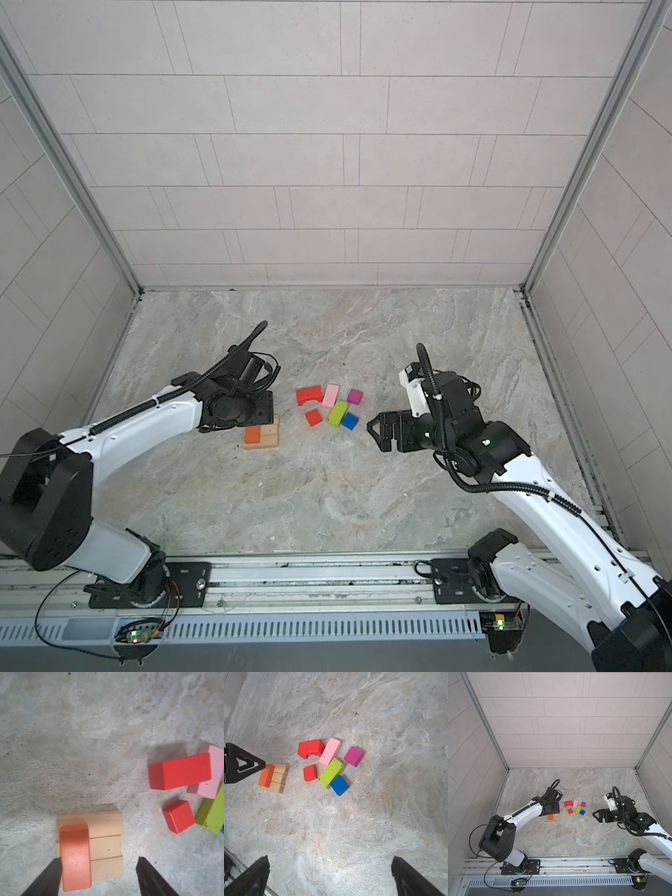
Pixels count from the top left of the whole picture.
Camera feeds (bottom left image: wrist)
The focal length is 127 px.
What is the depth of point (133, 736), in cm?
15.4
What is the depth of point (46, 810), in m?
0.15
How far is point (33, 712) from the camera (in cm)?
13.5
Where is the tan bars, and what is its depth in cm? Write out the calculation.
Pixel: (104, 847)
Endpoints: (104, 837), (107, 857)
Span in the image = √((107 - 104)² + (857 - 837)²) = 20 px
Actual span ≈ 2.4 cm
Depth = focal length × actual span / span in the image = 127 × 2.4 / 20 = 15.2 cm
